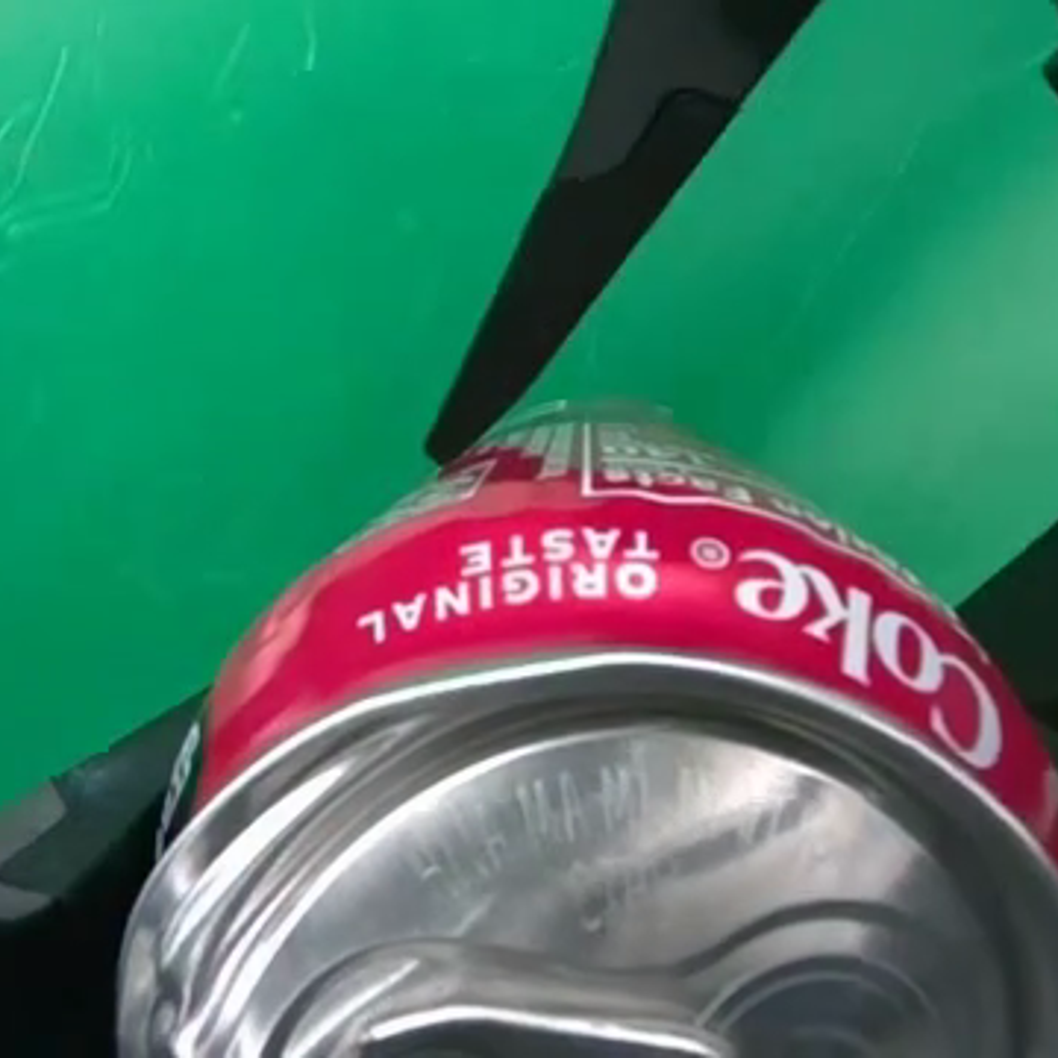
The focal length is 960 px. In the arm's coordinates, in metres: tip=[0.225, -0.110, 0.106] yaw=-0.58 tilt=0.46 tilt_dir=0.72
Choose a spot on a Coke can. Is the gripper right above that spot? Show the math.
Coke can: pixel (633, 797)
Where the gripper would land: (581, 703)
Gap right in the image: about -0.007 m (measured parallel to the ground, though from here the point appears right of the landing spot)
Gap up in the image: about -0.002 m
Image right, in the arm's axes = (cos(yaw), sin(yaw)) = (cos(-0.58), sin(-0.58)) = (0.836, -0.548)
Image up, in the arm's axes = (-sin(yaw), cos(yaw)) = (0.548, 0.836)
Move = gap right * image right + gap up * image up = -0.007 * (0.836, -0.548) + (-0.002) * (0.548, 0.836) = (-0.007, 0.002) m
Target = tip + move = (0.225, -0.110) + (-0.007, 0.002) = (0.218, -0.108) m
Distance to move = sqrt((-0.007)^2 + 0.002^2) = 0.007 m
Lined up (within 0.02 m)? 0.007 < 0.02, so yes
